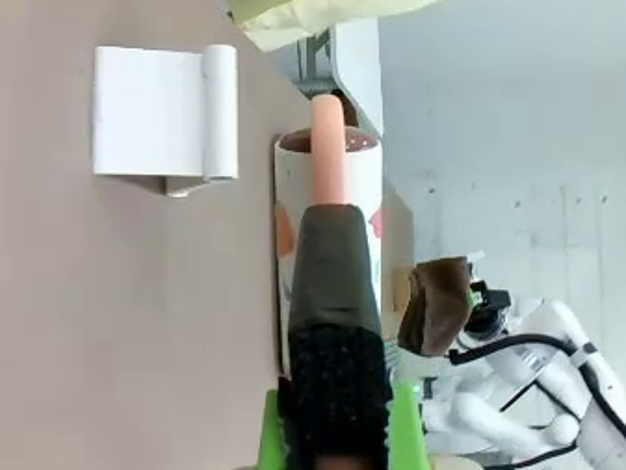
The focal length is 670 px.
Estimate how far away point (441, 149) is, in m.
4.47
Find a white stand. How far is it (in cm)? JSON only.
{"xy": [166, 106], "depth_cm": 50.4}
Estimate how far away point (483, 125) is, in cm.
441.6
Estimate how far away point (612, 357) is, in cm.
401.5
